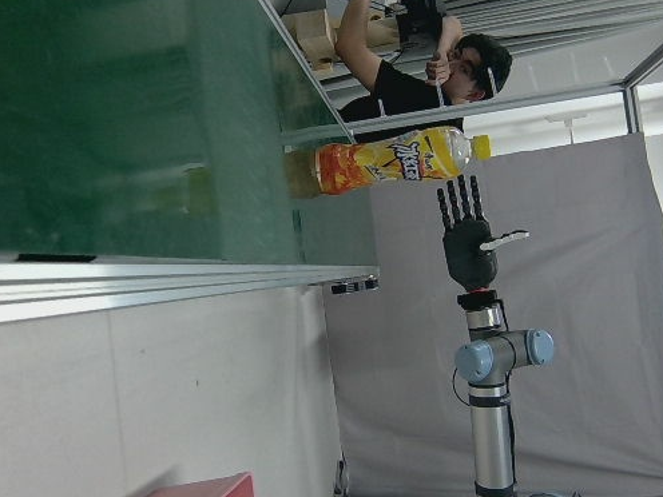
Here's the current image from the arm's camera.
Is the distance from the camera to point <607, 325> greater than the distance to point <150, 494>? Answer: Yes.
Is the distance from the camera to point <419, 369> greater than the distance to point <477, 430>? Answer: Yes.
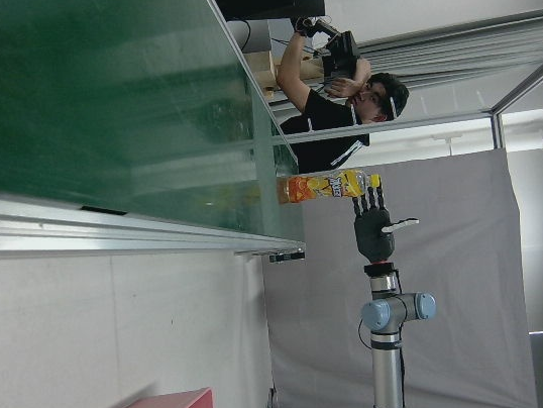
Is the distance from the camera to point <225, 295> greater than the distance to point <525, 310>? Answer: No.
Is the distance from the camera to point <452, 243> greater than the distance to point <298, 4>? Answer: Yes.
